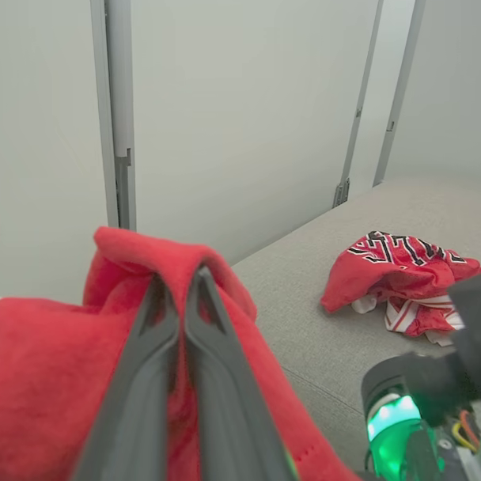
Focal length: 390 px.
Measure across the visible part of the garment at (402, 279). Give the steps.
Real span ≈ 12.3 cm
Edge pixels: (388, 328), (416, 237)
Span in the image = √((416 - 388)² + (328 - 237)²) = 95 px
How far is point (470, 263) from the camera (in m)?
0.475
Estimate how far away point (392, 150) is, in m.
1.378
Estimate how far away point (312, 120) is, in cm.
117.3
